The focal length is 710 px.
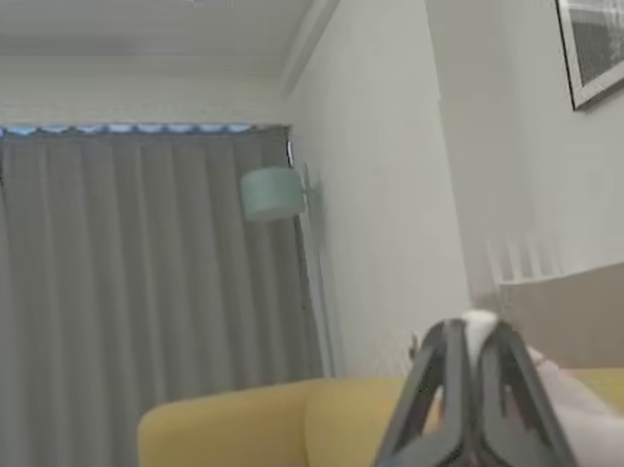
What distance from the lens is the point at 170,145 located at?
3988 millimetres

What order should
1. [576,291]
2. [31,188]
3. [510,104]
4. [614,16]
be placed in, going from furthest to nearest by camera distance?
[31,188] > [510,104] > [614,16] > [576,291]

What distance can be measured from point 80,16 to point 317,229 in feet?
4.636

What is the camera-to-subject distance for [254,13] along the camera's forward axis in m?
3.485

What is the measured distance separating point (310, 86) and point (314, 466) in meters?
1.891

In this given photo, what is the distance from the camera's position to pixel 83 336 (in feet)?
12.033

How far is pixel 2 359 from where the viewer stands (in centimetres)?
356.7

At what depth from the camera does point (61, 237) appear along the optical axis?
12.315ft

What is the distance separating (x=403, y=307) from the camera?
8.549ft

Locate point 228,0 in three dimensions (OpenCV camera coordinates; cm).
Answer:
(-35.2, -102.7, 334.6)

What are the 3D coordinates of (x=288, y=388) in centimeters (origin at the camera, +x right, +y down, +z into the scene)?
(-9.1, 64.8, 300.7)

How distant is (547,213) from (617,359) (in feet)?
2.568

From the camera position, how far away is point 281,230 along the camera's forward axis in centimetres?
401.9

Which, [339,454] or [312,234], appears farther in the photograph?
[312,234]

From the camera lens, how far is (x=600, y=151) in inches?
71.53

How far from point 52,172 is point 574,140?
2.730m

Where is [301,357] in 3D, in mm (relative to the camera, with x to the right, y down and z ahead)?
(-48, 674, 3885)

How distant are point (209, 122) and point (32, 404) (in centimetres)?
164.9

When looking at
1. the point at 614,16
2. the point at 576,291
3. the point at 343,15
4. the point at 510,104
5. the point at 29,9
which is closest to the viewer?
the point at 576,291

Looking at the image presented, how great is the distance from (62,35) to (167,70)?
581 mm

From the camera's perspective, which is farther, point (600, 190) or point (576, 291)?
point (600, 190)

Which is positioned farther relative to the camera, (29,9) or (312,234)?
(312,234)

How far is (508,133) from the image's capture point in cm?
217.9
